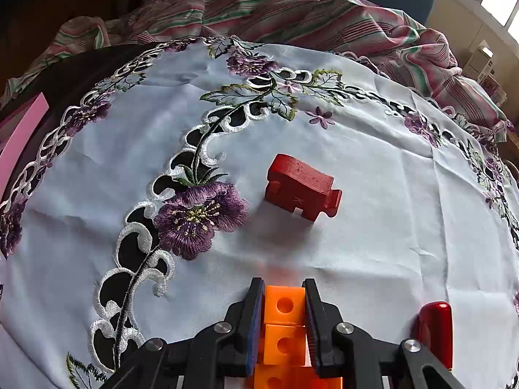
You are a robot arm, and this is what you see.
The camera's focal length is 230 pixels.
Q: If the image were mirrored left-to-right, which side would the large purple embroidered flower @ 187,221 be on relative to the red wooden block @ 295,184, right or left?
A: Right.
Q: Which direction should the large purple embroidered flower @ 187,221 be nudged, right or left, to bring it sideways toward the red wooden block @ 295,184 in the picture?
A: Right.
